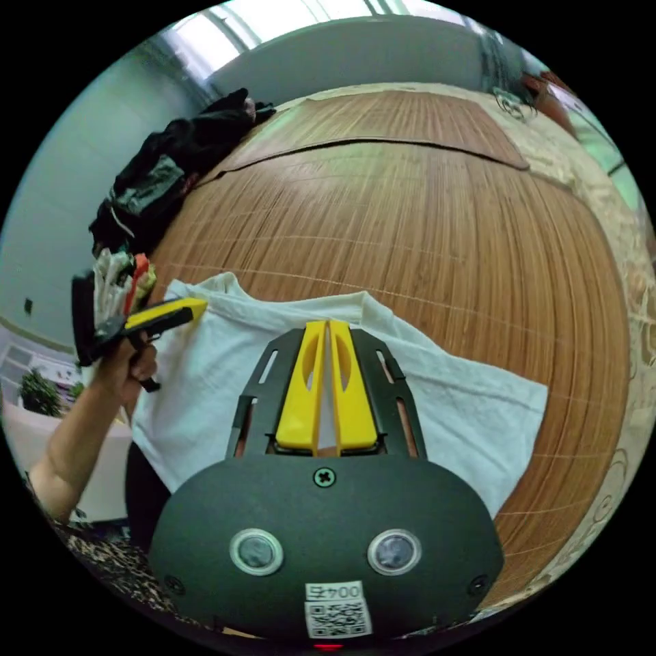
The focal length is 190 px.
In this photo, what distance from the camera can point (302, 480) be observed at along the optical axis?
0.143 ft

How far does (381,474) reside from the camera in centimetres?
4.4

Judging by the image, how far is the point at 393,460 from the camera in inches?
1.86

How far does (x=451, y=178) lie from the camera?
0.657ft

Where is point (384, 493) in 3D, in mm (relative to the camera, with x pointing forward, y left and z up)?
(40, -15, -45)

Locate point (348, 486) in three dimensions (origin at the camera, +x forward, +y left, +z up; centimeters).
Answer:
(4.2, -0.5, -4.3)

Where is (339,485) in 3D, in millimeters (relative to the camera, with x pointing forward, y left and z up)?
(43, -3, -42)

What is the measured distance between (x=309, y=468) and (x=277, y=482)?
10 millimetres

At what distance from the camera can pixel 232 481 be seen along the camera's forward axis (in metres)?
0.041

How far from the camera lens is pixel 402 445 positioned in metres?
0.057

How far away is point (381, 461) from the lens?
0.156 feet

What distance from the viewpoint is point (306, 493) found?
0.133 feet

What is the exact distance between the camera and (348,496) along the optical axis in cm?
4.0
